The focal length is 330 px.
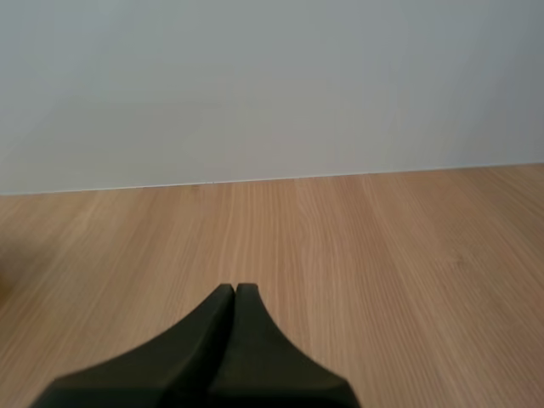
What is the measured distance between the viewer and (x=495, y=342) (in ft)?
0.76

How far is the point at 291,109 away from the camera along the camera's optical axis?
0.38 metres

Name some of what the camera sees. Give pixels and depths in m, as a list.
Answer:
- desk (382, 255): 0.310 m

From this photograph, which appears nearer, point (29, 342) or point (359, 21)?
point (29, 342)

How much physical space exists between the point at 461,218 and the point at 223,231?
25.2cm

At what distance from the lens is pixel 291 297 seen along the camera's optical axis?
0.28 metres

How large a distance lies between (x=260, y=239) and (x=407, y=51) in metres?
0.25

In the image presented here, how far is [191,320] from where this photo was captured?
3.26 inches

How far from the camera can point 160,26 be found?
33.3 cm

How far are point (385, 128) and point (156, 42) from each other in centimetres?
27.4

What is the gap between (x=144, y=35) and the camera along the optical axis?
33.7 cm

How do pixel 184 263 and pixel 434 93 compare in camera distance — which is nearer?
pixel 184 263

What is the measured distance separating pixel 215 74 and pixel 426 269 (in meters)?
0.29

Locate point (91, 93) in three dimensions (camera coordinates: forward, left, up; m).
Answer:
(0.372, 0.208, 0.130)

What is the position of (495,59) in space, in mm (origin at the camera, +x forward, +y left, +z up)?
(351, -238, 160)

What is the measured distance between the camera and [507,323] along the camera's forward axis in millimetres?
243

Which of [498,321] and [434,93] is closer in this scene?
[498,321]

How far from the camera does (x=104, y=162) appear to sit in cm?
42.4
